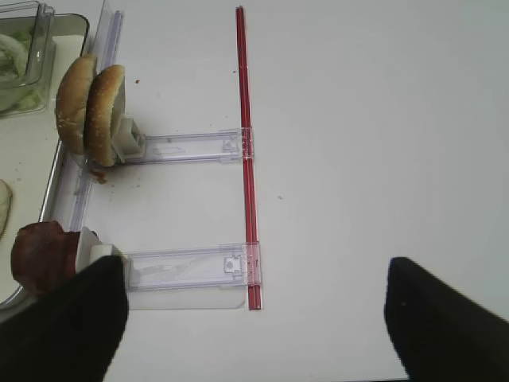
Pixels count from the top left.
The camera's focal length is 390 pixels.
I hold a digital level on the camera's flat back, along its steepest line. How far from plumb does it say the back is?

62 degrees.

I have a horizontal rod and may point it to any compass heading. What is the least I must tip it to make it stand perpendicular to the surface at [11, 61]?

62 degrees.

